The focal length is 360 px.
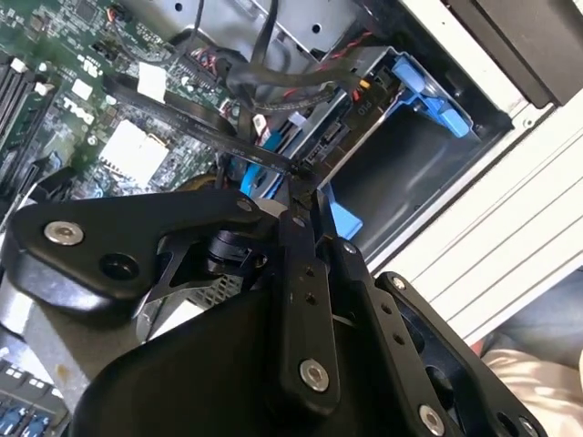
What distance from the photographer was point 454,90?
6.58 inches

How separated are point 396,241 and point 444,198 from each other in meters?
0.03

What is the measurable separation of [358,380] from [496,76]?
0.14 m

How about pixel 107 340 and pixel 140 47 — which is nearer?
pixel 107 340

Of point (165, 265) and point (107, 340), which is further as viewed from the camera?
point (165, 265)

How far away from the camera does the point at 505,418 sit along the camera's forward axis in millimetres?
78

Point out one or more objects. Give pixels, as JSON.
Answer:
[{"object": "thin black wire", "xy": [200, 122]}]

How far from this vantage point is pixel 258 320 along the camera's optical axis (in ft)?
0.27

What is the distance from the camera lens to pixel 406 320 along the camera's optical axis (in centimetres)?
10.7

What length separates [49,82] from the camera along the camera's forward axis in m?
0.29

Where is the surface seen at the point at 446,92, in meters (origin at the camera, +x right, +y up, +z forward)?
(0.074, 0.060, 0.170)

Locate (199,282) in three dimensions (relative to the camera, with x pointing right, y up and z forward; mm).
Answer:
(-26, -18, 102)

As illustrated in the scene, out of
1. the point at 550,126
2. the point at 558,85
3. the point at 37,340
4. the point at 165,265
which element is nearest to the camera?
the point at 37,340

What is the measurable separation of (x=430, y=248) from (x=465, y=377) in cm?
31.8

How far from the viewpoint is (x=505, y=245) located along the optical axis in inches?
15.27

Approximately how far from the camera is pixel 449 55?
0.494 feet

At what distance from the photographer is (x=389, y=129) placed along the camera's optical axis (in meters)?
0.28

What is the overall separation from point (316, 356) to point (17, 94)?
1.047ft
